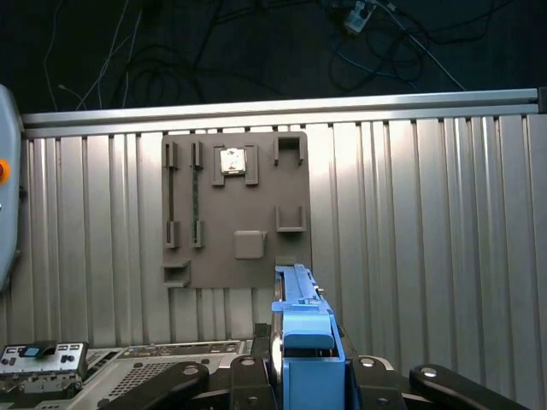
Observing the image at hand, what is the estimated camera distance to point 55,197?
48.9 centimetres

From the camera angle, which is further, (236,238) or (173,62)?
(173,62)

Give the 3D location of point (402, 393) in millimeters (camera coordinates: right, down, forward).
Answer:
(37, 53, 97)

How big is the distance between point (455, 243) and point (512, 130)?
0.610 feet

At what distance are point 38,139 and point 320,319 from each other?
0.54 meters

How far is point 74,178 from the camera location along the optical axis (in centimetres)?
48.9

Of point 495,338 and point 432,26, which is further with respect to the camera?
point 432,26

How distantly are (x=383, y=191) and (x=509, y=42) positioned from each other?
132.6cm

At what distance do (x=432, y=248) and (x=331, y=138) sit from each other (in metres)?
0.21

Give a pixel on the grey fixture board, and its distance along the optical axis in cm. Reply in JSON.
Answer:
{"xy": [236, 209], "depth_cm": 47.6}

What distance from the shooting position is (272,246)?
475 millimetres

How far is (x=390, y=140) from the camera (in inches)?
19.13

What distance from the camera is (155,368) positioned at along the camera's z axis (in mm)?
393

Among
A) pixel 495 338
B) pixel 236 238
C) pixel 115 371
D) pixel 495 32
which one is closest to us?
pixel 236 238

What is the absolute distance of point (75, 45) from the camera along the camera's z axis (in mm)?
1366

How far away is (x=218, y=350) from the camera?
439 mm

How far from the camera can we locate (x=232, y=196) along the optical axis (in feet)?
1.56

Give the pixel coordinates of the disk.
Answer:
(276,342)

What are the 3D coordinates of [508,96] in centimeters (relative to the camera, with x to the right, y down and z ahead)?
(34.0, -16.4, 48.4)
